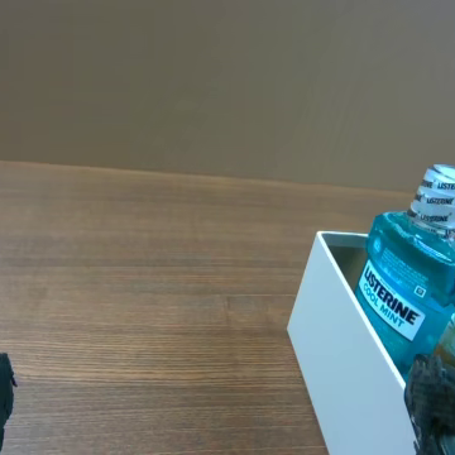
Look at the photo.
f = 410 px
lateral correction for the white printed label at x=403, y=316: right
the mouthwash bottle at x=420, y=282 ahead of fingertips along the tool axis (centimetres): 13
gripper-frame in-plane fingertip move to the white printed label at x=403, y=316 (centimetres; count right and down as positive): (12, 9)
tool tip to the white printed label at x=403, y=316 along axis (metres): 0.14
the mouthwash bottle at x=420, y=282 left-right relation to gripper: right
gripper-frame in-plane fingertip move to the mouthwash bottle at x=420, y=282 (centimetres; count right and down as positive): (12, 6)
